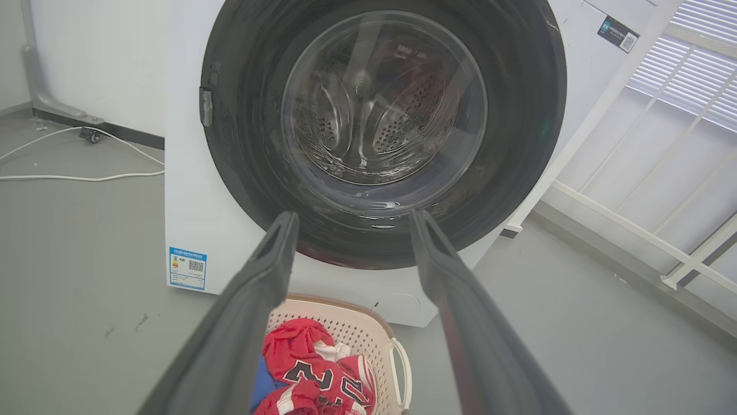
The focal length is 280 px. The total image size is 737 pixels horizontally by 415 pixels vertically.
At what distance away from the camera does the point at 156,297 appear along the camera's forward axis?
59.3 cm

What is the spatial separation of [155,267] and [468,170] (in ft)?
2.346

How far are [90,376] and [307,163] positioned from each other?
20.07 inches

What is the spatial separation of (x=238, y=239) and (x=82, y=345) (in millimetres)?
330

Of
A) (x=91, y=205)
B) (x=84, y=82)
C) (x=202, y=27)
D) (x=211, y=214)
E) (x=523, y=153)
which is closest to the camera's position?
(x=202, y=27)

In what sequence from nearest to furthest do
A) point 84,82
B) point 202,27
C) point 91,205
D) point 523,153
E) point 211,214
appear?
1. point 202,27
2. point 523,153
3. point 211,214
4. point 91,205
5. point 84,82

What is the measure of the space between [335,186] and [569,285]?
1.255 meters

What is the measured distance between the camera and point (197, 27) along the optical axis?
1.119 ft

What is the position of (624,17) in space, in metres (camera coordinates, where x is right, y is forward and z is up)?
(0.362, 0.368, 0.257)

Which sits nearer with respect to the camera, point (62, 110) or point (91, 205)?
point (91, 205)

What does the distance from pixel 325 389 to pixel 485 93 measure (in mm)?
524

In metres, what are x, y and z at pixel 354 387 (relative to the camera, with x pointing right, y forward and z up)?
(-0.018, 0.484, -0.324)

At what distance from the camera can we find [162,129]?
100.6 centimetres

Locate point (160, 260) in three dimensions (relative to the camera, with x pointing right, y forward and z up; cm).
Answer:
(-49.4, 66.8, -14.3)

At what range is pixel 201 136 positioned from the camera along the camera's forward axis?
0.415 m

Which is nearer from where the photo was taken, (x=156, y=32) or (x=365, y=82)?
(x=365, y=82)

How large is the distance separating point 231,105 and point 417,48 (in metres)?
0.260

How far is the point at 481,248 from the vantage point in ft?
1.886

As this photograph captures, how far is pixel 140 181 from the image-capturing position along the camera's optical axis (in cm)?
86.4

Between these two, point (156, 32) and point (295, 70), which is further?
point (156, 32)

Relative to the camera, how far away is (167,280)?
582 mm

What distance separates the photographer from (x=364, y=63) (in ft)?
1.314

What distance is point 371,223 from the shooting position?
49.2 cm
